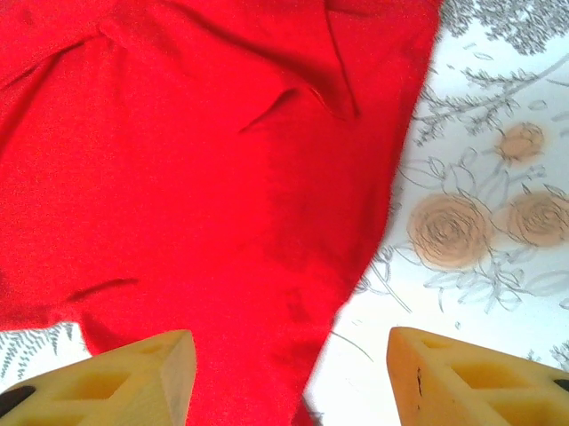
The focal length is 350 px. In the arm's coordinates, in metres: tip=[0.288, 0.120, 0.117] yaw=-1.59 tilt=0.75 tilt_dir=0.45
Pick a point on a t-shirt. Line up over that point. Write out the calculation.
T-shirt: at (200, 151)
Where the gripper would land: (363, 315)
Offset right in the picture ≈ -0.101 m
Offset up in the picture ≈ 0.106 m
Picture right, in the arm's axes = (cos(yaw), sin(yaw)) = (cos(-1.59), sin(-1.59)) = (-0.019, -1.000)
Picture up, in the arm's axes = (-sin(yaw), cos(yaw)) = (1.000, -0.019)
Move = offset right × picture right + offset up × picture up = -0.101 × (-0.019, -1.000) + 0.106 × (1.000, -0.019) = (0.108, 0.099) m
Target = tip + move = (0.288, 0.120) + (0.108, 0.099) = (0.396, 0.219) m
Length of the move = √(0.108² + 0.099²) = 0.147 m
Lined up before moving (within 0.02 m)? 0.147 ≥ 0.02, so no
